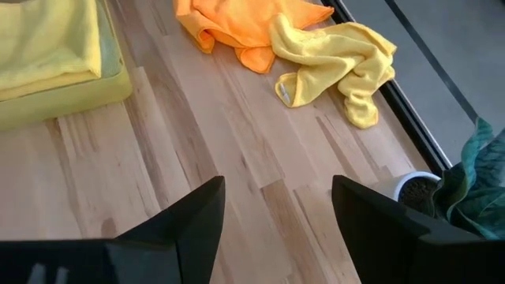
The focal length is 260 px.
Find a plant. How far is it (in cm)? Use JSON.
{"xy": [472, 200], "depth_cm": 26.0}
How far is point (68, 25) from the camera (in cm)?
34.3
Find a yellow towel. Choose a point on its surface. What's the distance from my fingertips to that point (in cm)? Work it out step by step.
Where the fingertips would meet: at (282, 185), depth ≈ 10.9 cm
Yellow towel: at (342, 54), depth ≈ 42.0 cm
Ahead = object depth - fingertip depth = 42.0 - 10.9 = 31.1 cm
Right of the fingertips ≈ 13.1 cm
Down from the fingertips ≈ -16.4 cm
Total distance = √(ahead² + right² + down²) = √(31.1² + 13.1² + (-16.4)²) = 37.5 cm
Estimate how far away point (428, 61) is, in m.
1.74
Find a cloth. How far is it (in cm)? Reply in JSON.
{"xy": [230, 22], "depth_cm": 42.7}
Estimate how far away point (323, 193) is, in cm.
37.9
